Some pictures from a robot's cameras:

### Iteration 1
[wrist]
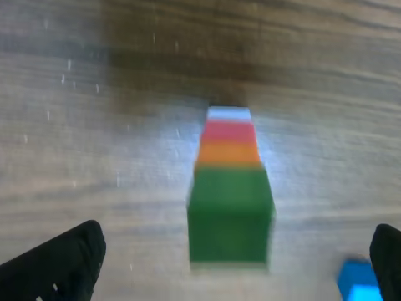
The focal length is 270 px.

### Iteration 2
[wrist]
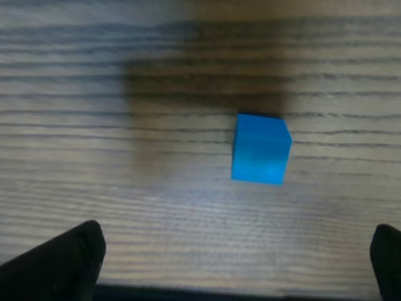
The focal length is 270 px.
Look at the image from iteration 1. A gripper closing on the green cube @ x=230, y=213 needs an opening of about 2.5 cm.
